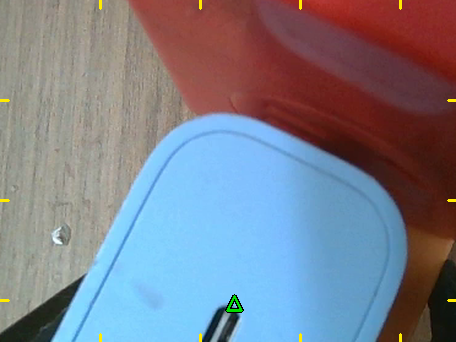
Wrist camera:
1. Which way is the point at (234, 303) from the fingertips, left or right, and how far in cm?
I'd say 0.5 centimeters to the left.
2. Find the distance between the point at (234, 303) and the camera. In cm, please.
The camera is 5.7 centimeters from the point at (234, 303).
